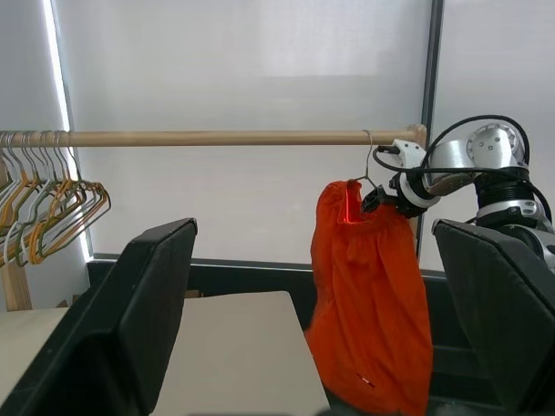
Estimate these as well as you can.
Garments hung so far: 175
1. Estimate the camera's range to the wooden rail at <218, 138>. Answer in cm. Tell me briefly.
Close to 65.4 cm.
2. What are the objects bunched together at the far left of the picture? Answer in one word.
Hangers
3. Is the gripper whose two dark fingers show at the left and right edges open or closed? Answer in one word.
Open
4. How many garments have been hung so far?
175 garments
5. What's the length of the vector from pixel <160, 340> to pixel <409, 342> in cm? Tell me briefly.
Best guess: 61.9 cm.
6. how far is the wooden rail at <218, 138> from the orange shorts at <367, 294> in real life
Answer in cm. Tell me briefly.
roughly 38.4 cm
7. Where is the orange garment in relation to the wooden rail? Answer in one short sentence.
The orange garment is hanging under the wooden rail.
